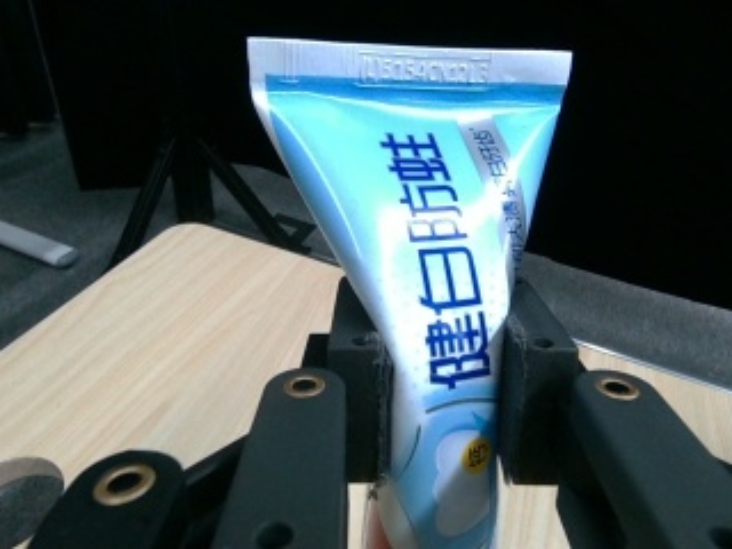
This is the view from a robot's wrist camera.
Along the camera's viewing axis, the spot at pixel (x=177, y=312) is 14.3 in out.
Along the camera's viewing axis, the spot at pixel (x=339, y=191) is 3.3 in out.
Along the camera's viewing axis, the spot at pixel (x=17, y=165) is 71.0 in out.
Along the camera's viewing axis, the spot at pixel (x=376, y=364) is 3.0 in out.
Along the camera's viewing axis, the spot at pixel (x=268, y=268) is 16.2 in out.
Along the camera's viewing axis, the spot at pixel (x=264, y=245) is 17.1 in out.
